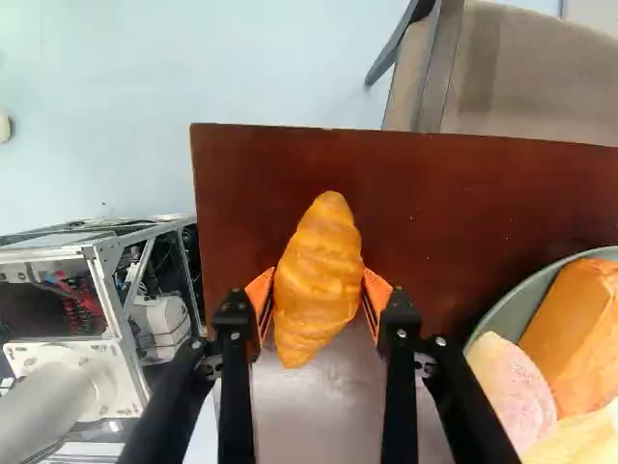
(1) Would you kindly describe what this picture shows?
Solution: A gripper with orange pads holds a bread item above a reddish-brown table, with a dish of other food items to the right and metal-framed equipment to the left.
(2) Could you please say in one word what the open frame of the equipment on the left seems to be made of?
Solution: Metal
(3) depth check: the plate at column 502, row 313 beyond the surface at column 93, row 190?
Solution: No.
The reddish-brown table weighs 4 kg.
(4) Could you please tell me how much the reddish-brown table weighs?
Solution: The reddish-brown table weighs 4 kg.
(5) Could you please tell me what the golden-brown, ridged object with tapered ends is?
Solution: It looks like a croissant.
